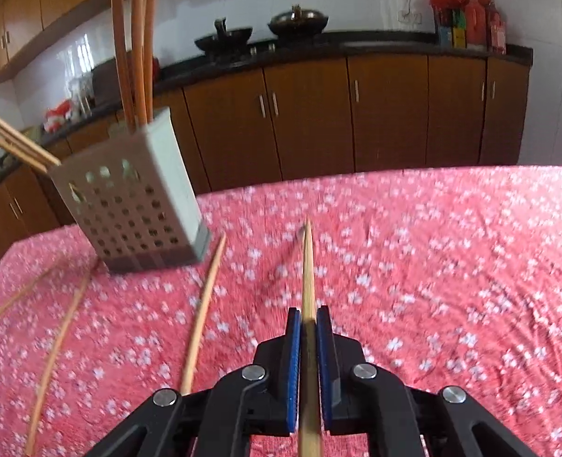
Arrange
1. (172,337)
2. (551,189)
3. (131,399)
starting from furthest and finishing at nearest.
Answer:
(551,189) > (172,337) > (131,399)

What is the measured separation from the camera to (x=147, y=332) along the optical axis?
0.724ft

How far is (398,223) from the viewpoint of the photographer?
281 millimetres

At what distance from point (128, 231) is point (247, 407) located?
0.247m

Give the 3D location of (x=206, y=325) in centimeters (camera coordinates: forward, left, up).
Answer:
(21.9, 6.1, -7.7)

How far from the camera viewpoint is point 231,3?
136.4 cm

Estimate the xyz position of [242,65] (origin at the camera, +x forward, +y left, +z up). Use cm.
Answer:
(114.2, 18.8, 73.1)

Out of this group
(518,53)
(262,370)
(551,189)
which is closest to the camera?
(262,370)

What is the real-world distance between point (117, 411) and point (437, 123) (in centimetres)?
163.7

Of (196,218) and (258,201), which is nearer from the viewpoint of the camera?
(196,218)

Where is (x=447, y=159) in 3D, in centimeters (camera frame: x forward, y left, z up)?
(142.3, -93.9, 41.1)

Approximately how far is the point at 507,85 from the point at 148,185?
1823mm

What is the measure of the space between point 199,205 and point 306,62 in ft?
3.505

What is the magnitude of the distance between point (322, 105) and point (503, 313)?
1.273 metres

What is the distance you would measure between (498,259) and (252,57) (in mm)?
1333

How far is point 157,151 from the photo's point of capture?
21.4 cm

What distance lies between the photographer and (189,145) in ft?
4.438

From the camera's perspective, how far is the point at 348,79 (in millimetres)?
1185

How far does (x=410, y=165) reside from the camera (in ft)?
4.773

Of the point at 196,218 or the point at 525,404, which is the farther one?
the point at 196,218

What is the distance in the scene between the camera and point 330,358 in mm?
75

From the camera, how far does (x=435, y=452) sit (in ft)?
0.147

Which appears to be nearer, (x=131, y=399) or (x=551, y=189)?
(x=131, y=399)
